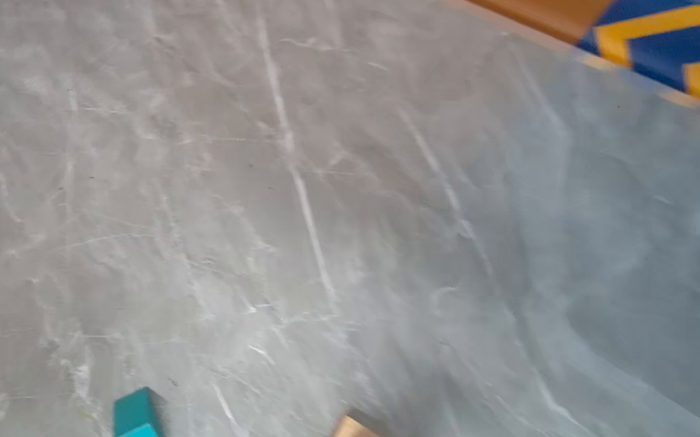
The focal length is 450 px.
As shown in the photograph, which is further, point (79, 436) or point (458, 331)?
point (458, 331)

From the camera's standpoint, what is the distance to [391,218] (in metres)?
0.420

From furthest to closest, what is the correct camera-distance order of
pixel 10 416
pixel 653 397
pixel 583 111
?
pixel 583 111 > pixel 653 397 > pixel 10 416

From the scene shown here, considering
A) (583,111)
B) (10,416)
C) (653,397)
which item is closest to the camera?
(10,416)

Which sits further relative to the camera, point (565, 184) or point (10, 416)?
point (565, 184)

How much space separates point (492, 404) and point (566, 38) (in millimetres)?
363

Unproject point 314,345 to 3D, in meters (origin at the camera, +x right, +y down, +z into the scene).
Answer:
(-0.030, 0.098, 0.365)

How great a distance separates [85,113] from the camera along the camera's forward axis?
0.404m

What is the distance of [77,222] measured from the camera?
0.363m

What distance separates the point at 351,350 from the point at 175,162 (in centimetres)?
22.5

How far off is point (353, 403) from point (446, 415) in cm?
7.2

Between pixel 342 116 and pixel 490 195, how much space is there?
148mm

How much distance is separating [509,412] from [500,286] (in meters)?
0.095

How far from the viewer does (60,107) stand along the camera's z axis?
402 millimetres

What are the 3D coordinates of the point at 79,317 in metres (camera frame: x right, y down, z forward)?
(-0.229, 0.077, 0.333)

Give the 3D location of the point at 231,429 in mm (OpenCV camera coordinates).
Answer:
(-92, 156, 327)

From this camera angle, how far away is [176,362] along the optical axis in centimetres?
33.7

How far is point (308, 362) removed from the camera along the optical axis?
0.359 meters

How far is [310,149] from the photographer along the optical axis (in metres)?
0.432

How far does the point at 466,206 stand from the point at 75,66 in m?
0.398

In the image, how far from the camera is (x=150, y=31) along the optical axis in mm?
451

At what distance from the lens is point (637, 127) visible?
1.632 feet

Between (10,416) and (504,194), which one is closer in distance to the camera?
(10,416)
